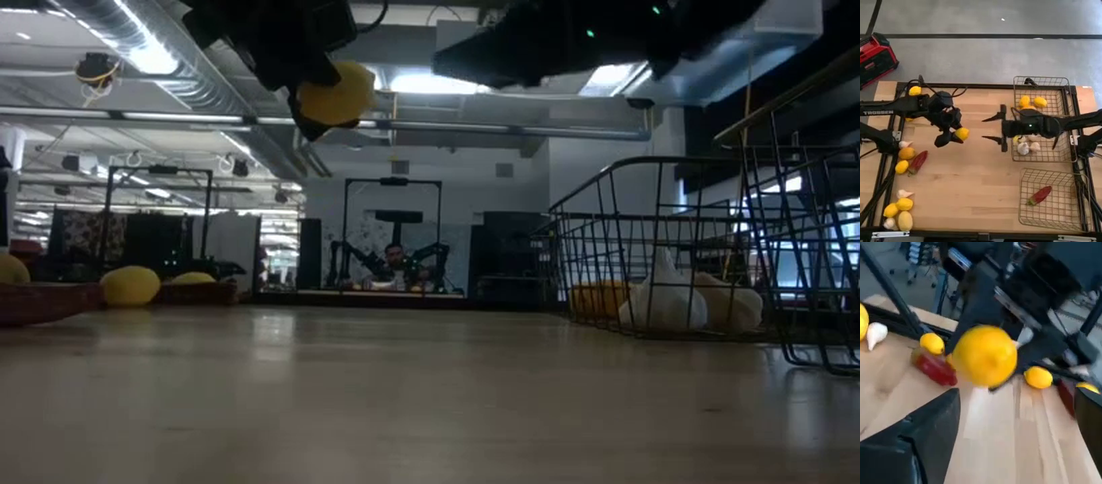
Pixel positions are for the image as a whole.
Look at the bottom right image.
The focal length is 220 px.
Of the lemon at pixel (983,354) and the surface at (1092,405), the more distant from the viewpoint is the lemon at pixel (983,354).
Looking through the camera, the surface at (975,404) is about 17.4 inches away.
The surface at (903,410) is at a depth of 14.9 inches.
